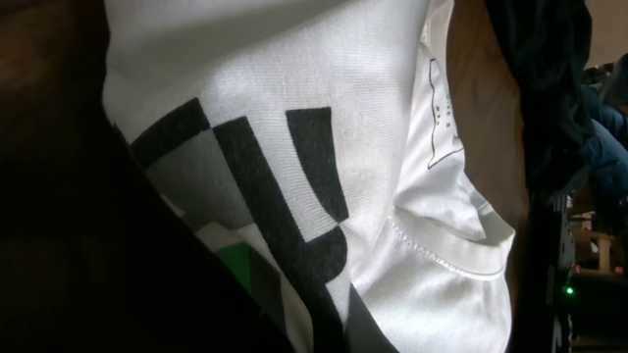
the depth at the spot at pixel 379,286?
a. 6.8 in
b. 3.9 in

a

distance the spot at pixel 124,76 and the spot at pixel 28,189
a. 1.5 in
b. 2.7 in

a

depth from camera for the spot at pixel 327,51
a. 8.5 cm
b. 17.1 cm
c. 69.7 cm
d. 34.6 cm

a

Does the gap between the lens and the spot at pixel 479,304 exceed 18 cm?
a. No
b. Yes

b

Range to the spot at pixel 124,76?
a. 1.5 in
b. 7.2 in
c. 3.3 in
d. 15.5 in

c

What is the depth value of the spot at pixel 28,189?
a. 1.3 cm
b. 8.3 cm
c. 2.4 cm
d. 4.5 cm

b

